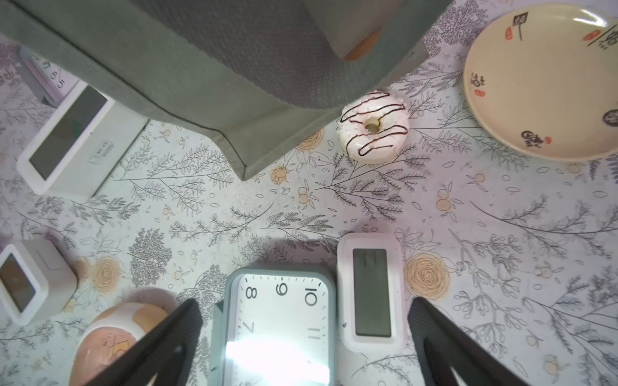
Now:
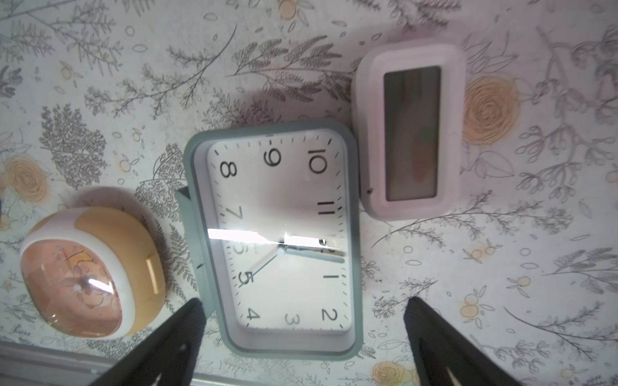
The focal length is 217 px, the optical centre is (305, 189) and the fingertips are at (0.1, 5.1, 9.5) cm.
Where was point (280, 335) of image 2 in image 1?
out of view
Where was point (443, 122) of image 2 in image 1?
[390, 283]
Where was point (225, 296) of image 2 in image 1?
out of view
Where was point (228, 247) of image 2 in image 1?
[236, 356]
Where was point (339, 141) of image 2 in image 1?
[325, 285]
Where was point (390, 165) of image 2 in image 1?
[357, 307]
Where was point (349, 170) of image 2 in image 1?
[330, 307]
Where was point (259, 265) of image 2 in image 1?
[258, 377]
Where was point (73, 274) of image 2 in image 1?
[108, 361]
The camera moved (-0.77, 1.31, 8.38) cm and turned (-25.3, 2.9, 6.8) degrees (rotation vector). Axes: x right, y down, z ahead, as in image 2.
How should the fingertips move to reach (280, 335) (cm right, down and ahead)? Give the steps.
Same point in image 1: out of view, so can't triangulate
Depth ≈ 15.8 cm
Right of the camera ≈ -1.8 cm
Down from the camera ≈ 10.0 cm
Offset = (right, down, depth) − fingertips = (-1.8, 10.0, 15.8) − (0.1, 5.1, 9.5) = (-1.9, 4.9, 6.3) cm
Between the fingers? no
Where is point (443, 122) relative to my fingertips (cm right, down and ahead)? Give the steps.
Same point in image 1: (390, 283)
Lens distortion: small
With the camera's turn undone = (390, 283) rotated by (25.3, -2.9, -6.8) degrees = (376, 172)
Parallax in x = 376 − 443 = -67 px
Pixels from centre = 376 − 305 = 71 px
Depth = (focal length × move right − pixels from centre × move ahead) ÷ parallax = (217 × (-0.77) − 71 × 8.38) ÷ (-67) = (-167.09 − 594.98) ÷ (-67) = -762.07 ÷ (-67) = 11.4 cm
Right of the camera ≈ 7.3 cm
Down from the camera ≈ -3.3 cm
Offset = (right, down, depth) − fingertips = (7.3, -3.3, 11.4) − (0.1, 5.1, 9.5) = (7.2, -8.4, 1.9) cm
Between the fingers? no
